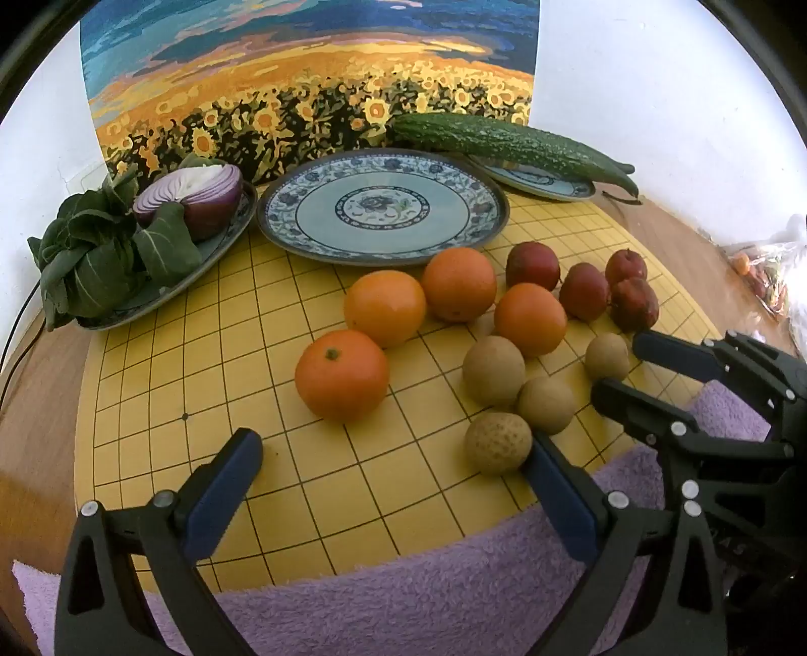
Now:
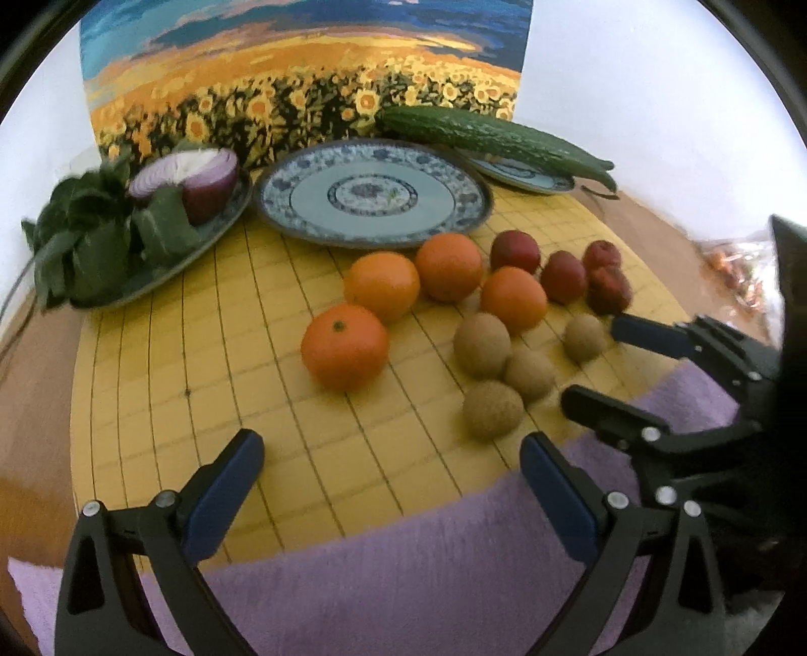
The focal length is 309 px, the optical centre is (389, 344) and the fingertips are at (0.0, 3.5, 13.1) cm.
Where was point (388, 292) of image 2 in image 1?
[388, 316]
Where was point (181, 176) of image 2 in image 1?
[184, 194]
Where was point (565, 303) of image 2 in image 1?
[587, 320]
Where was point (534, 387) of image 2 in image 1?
[550, 418]
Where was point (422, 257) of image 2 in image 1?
[429, 275]
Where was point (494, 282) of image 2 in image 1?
[509, 301]
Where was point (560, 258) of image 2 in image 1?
[581, 270]
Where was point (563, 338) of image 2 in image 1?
[584, 360]
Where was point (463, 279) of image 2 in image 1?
[474, 298]
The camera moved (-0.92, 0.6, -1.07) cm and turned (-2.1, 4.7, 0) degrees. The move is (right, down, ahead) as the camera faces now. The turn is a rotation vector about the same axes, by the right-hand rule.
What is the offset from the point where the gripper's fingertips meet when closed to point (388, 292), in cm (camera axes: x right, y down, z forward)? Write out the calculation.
In image 1: (388, 316)
Lens distortion: small
With the camera's turn undone = (388, 316) rotated by (2.1, -4.7, 0) degrees = (363, 304)
Shift in x = 363 - 388 = -25 px
Pixels from centre = 363 - 389 = -26 px
Depth = (focal length · move right - pixels from centre · move ahead) / shift = (309 · (-0.92) - (-26) · (-1.07)) / (-25) = (-284.28 - 27.82) / (-25) = -312.1 / (-25) = 12.5 cm
Right of the camera = (x - centre x) · depth / focal length = (388 - 389) · 12.5 / 309 = 0.0 cm
Down from the camera = (y - centre y) · depth / focal length = (292 - 344) · 12.5 / 309 = -2.1 cm
From the fingertips = (right, down, depth) - fingertips = (0.0, -2.1, 12.5) - (0.0, 3.5, 13.1) = (0.0, -5.6, -0.6) cm
Would the fingertips close on that exact spot? no
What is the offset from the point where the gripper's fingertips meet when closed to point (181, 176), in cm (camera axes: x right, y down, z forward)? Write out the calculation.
In image 1: (184, 194)
Lens distortion: noticeable, but triangulation still works here
With the camera's turn undone = (184, 194) rotated by (2.1, -4.7, 0) degrees = (141, 170)
Shift in x = 141 - 181 = -40 px
Pixels from centre = 141 - 389 = -248 px
Depth = (focal length · move right - pixels from centre · move ahead) / shift = (309 · (-0.92) - (-248) · (-1.07)) / (-40) = (-284.28 - 265.36) / (-40) = -549.64 / (-40) = 13.7 cm
Right of the camera ≈ -12.8 cm
Down from the camera ≈ -10.3 cm
From the fingertips = (right, down, depth) - fingertips = (-12.8, -10.3, 13.7) - (0.0, 3.5, 13.1) = (-12.8, -13.8, 0.6) cm
Would the fingertips close on that exact spot? no
